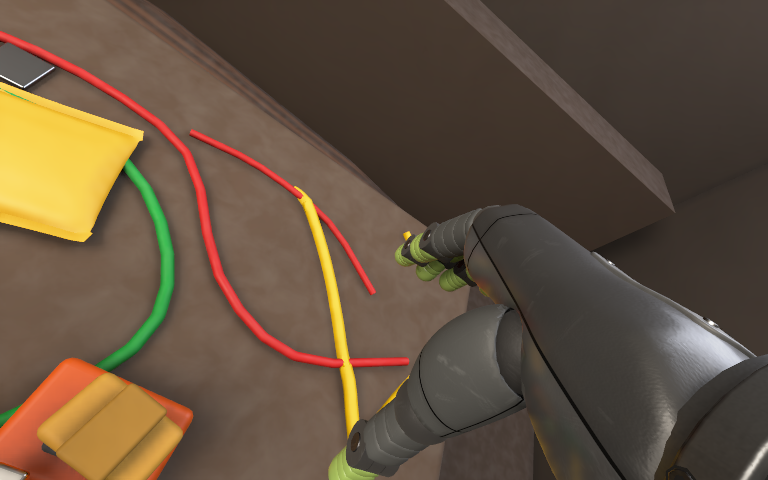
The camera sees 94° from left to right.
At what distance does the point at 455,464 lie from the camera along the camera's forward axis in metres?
1.445

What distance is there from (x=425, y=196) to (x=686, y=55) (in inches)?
44.50

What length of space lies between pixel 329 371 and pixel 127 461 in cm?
28.1

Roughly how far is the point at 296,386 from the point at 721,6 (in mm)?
1768

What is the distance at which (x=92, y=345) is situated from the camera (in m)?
0.410

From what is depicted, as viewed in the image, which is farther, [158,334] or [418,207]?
[418,207]

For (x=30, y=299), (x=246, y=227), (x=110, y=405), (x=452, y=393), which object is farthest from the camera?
(x=246, y=227)

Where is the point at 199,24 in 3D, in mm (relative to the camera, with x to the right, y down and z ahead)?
(-754, -881, 1471)

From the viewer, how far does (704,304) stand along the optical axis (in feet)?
4.685

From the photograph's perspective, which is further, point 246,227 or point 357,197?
point 357,197

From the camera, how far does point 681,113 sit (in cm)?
148.9

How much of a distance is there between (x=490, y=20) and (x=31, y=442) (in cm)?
157.1

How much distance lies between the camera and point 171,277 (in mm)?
474

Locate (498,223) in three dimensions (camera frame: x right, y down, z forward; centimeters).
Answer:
(3.9, -0.6, 12.2)

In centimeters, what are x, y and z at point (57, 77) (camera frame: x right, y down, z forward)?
(-47.5, -23.6, 52.3)

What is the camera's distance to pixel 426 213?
6.142 feet

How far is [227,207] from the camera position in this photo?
1.878 feet

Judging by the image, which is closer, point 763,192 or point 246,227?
point 246,227

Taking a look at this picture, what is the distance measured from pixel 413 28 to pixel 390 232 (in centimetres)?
89.0

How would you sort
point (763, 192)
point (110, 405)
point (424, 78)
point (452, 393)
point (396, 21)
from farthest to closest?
point (763, 192)
point (424, 78)
point (396, 21)
point (110, 405)
point (452, 393)

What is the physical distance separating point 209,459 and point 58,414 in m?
0.189

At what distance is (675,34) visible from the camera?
1311 mm

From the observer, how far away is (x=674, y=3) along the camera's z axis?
125.2cm
